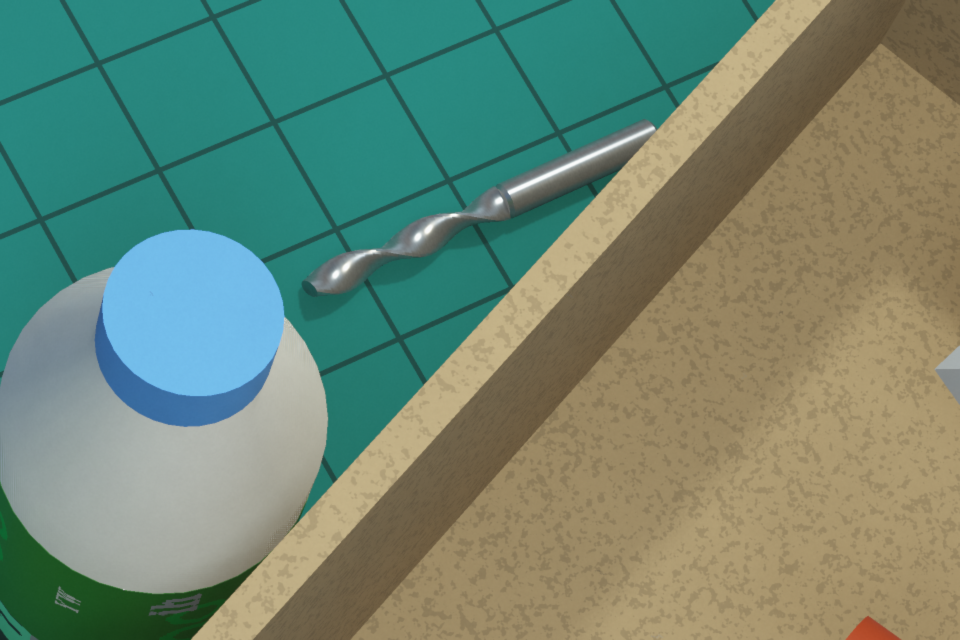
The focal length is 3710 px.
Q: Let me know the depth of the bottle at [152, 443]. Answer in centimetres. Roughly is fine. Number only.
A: 62
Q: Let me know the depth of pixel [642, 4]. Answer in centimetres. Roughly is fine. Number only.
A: 81
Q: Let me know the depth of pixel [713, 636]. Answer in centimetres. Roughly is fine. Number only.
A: 75
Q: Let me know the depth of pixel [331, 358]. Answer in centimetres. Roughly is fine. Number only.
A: 76
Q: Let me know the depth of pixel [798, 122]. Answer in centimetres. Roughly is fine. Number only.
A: 78
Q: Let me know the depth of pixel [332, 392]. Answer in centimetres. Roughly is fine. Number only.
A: 76
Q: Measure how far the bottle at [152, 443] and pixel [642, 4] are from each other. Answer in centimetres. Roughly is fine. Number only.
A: 23
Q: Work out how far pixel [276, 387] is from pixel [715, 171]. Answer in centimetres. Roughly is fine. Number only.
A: 12
